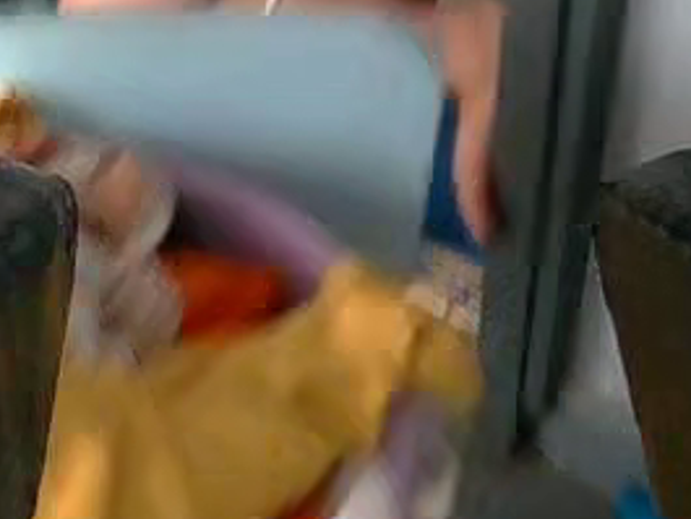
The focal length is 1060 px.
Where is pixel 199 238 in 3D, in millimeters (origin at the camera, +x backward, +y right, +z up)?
(-502, -70, 10)

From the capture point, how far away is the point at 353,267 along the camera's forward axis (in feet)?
1.36

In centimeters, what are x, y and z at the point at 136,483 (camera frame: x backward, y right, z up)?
(-30.7, -6.0, -6.3)

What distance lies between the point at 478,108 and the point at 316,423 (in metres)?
0.58

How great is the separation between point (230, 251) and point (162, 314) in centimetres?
8.9

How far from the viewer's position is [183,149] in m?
0.53

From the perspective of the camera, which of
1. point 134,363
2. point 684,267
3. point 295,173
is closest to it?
point 684,267

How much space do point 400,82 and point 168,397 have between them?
0.734 feet

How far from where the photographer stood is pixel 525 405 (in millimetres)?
1053

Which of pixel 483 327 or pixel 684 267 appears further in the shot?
pixel 483 327

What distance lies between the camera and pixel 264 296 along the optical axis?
465 millimetres

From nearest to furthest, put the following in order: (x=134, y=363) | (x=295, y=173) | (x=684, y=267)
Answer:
(x=684, y=267) → (x=134, y=363) → (x=295, y=173)

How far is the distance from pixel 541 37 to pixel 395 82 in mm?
321

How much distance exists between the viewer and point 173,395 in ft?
1.16

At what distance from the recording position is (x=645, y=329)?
100 millimetres

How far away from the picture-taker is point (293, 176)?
541 millimetres

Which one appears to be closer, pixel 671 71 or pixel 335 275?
pixel 335 275

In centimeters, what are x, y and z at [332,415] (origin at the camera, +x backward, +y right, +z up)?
(-36.9, -0.5, -5.2)

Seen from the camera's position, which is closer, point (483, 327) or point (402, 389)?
point (402, 389)

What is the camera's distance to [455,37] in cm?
89.7

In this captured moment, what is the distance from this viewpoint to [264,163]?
0.54 m

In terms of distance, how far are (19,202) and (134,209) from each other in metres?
0.36

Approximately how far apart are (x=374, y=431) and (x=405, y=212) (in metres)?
0.20
